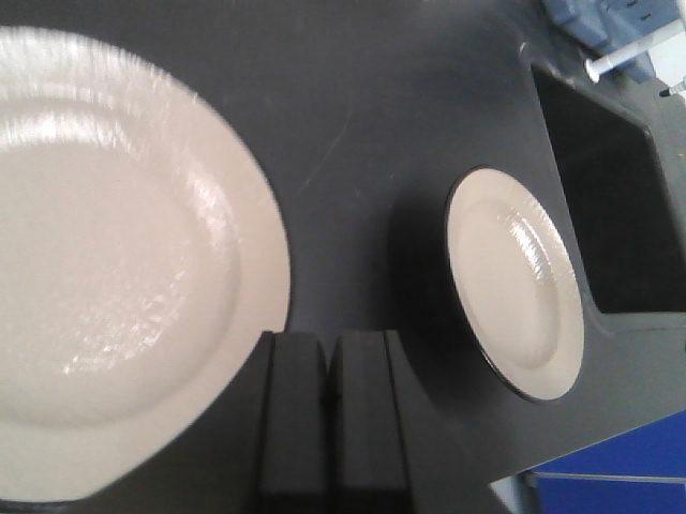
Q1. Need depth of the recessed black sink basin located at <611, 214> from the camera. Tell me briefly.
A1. In camera coordinates, the recessed black sink basin located at <611, 214> has a depth of 41.5in.

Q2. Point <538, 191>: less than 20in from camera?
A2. no

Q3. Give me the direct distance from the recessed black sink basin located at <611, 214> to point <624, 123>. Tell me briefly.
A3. The estimated distance from point <624, 123> to the recessed black sink basin located at <611, 214> is 7.0in.

